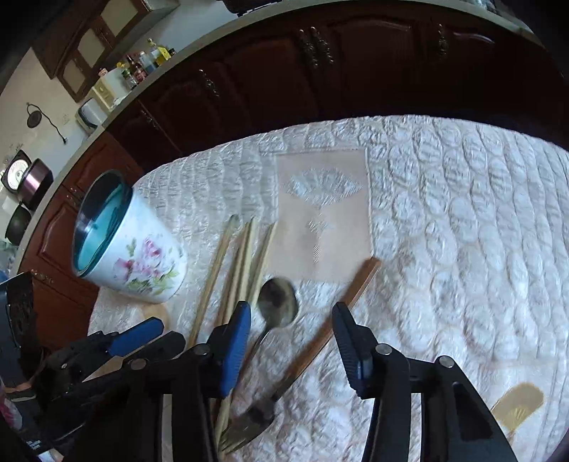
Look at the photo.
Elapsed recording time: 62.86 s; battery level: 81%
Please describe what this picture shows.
The picture shows a black gripper with blue parts above a table covered in white quilted cloth, on which several sticks, spoon-like utensils and a floral container are placed, with dark wooden kitchen cabinets in the background.
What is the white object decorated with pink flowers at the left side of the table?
It is a cylindrical container with a teal interior, tipped at an angle in the image.
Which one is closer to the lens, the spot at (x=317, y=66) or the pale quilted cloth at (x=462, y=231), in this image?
Between the spot at (x=317, y=66) and the pale quilted cloth at (x=462, y=231), the one that comes first in depth is the pale quilted cloth at (x=462, y=231).
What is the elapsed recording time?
The elapsed recording time is 62.86 s.
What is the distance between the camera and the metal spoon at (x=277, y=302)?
The metal spoon at (x=277, y=302) lies at roughly 0.170 m from the camera.
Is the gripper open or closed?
The gripper is open, as its two fingers are visibly apart.
